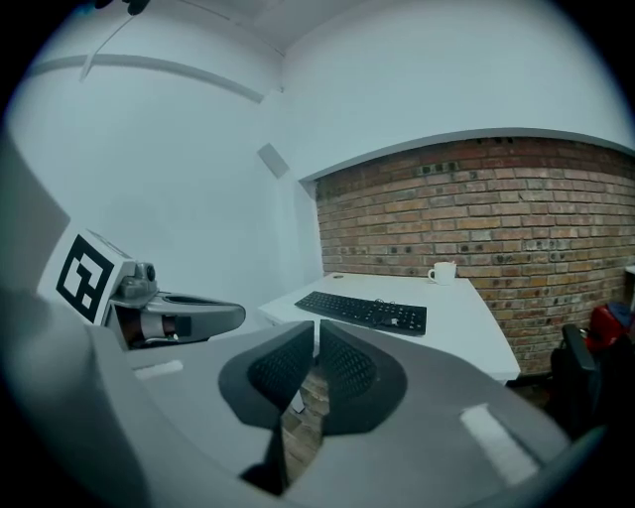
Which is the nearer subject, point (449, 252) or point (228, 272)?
point (449, 252)

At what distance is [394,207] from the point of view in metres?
0.74

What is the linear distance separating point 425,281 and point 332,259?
57.6 centimetres

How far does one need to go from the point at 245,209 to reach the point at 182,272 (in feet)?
1.54

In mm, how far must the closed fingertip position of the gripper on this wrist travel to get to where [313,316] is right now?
409

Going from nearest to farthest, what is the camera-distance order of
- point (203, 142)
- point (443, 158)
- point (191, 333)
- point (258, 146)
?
point (191, 333) < point (443, 158) < point (203, 142) < point (258, 146)

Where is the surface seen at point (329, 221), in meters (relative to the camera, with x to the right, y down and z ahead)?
(0.089, -0.188, 1.004)

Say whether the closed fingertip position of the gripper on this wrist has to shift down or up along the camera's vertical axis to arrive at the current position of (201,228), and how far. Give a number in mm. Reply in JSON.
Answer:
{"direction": "up", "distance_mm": 156}

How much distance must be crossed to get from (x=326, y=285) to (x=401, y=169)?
0.73 meters

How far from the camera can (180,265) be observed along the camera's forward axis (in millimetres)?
558

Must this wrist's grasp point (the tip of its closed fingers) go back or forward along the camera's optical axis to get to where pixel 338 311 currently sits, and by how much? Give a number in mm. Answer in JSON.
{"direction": "forward", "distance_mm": 350}

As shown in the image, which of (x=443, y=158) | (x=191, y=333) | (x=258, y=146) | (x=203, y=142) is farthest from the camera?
(x=258, y=146)

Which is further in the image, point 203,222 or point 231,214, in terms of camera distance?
point 231,214

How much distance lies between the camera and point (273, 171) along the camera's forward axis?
0.94 meters

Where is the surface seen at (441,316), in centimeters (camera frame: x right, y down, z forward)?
(36.2, 19.4, 34.5)

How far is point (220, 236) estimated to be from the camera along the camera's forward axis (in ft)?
2.31

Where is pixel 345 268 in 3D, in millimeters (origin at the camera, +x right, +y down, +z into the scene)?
(189, 122, 965)

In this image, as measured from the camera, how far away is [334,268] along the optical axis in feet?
3.35

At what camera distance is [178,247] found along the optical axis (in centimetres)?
55.4

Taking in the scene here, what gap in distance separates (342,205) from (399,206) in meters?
0.34

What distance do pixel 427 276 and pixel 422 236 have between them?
20.5cm

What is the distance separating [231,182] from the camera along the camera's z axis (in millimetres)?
742

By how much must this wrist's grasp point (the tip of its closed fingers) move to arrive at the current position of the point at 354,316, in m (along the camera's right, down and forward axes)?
(0.118, 0.142, 0.308)

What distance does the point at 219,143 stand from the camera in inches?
26.54

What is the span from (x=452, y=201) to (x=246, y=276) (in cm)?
113.1

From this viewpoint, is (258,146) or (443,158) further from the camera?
(258,146)

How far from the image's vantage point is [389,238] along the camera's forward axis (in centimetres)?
77.4
